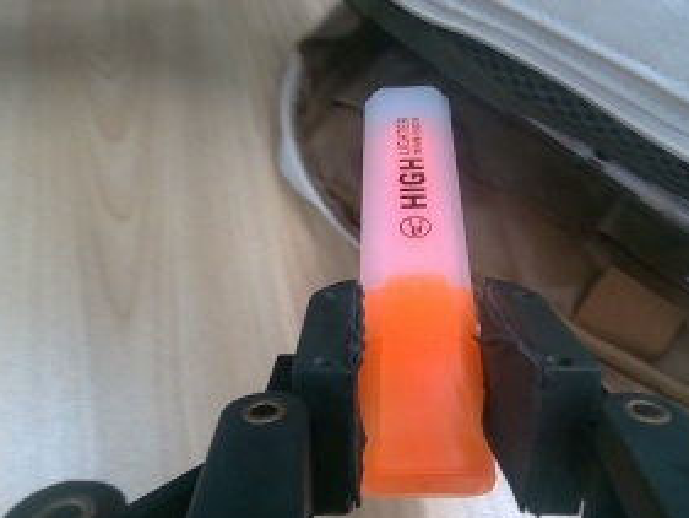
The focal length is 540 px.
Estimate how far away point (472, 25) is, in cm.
14.3
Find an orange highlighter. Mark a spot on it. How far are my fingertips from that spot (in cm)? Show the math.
Where the fingertips would meet: pixel (416, 325), depth ≈ 11.2 cm
Orange highlighter: pixel (427, 452), depth ≈ 7.9 cm
Ahead = object depth - fingertip depth = 7.9 - 11.2 = -3.3 cm
Right of the fingertips ≈ -0.1 cm
Down from the fingertips ≈ 1.7 cm
Total distance = √(ahead² + right² + down²) = √((-3.3)² + (-0.1)² + 1.7²) = 3.7 cm
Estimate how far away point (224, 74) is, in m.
0.225
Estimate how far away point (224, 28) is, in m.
0.240
